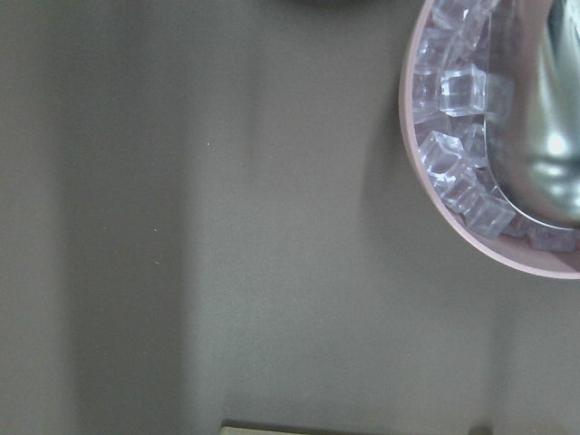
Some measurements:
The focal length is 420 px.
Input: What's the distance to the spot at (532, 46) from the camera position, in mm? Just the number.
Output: 221
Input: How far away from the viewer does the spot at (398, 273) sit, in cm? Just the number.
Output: 32
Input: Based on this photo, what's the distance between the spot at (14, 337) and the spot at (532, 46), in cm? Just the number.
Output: 40
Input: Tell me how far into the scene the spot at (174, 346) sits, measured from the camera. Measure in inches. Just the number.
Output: 13
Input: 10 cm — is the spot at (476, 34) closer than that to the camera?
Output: no
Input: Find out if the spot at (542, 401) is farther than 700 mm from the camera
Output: no
